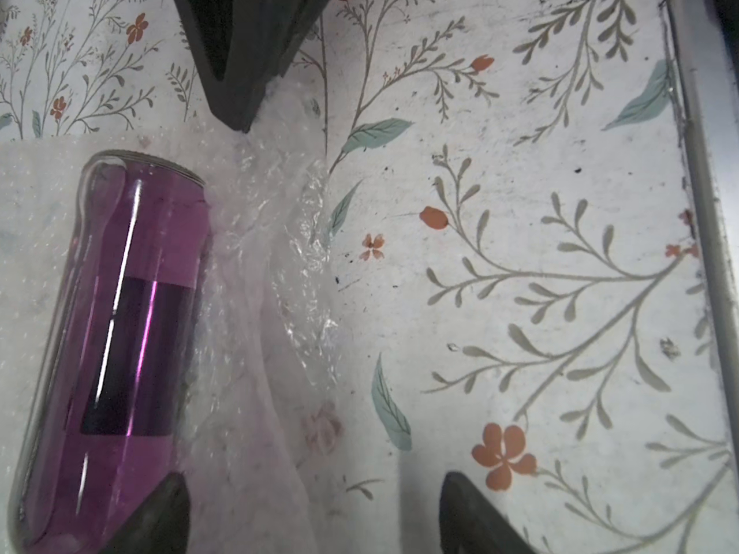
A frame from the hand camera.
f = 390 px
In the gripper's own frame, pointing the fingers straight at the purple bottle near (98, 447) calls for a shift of 81 mm left and 29 mm down.
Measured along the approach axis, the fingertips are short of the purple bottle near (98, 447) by 37 mm.
